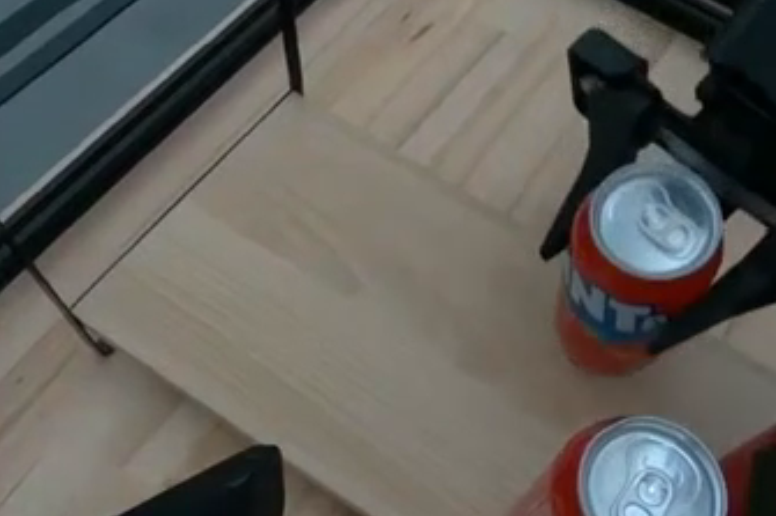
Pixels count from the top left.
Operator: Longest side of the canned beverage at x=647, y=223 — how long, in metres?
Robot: ~0.104 metres
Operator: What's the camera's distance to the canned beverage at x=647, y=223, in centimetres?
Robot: ~31.3 centimetres
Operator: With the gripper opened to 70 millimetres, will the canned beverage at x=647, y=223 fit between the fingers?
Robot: Yes
